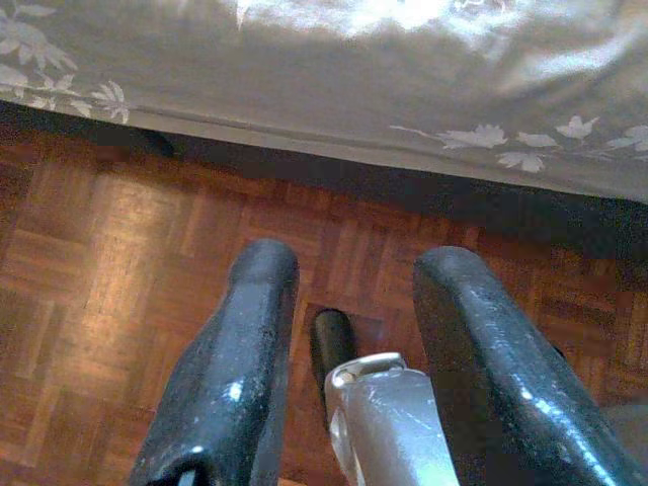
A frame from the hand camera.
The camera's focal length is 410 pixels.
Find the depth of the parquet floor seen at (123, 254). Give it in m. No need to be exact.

0.67

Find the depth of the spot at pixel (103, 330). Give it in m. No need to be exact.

0.66

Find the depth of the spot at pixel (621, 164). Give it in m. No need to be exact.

0.36

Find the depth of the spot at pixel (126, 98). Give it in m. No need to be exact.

0.44

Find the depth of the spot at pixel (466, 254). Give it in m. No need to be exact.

0.09

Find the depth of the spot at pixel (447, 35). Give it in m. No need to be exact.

0.28

